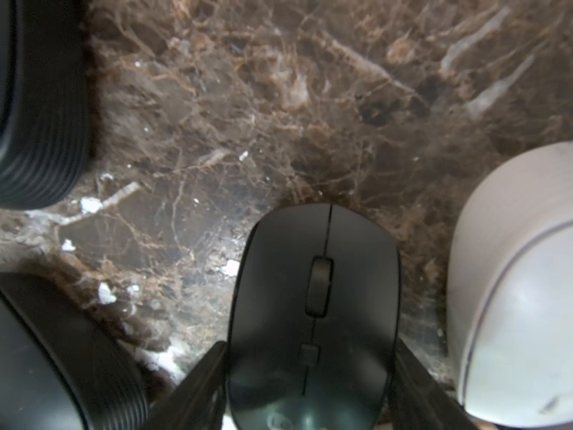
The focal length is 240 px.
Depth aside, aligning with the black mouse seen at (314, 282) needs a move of 0.2 cm to the right and 3.2 cm up.
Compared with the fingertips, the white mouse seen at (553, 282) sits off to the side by 6.4 cm to the right.
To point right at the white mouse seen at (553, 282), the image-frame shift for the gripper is up.
